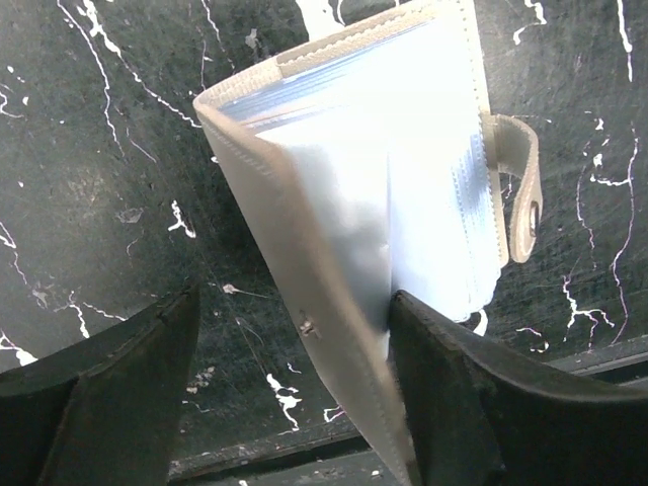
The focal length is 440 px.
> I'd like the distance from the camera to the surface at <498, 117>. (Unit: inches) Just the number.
5.8
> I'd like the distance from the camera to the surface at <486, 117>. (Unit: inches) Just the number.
5.8
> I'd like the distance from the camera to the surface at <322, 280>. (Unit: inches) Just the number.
4.5
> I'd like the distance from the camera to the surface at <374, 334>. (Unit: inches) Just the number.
4.9
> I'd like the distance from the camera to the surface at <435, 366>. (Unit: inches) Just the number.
3.3
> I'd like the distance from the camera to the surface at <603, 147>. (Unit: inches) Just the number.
6.4
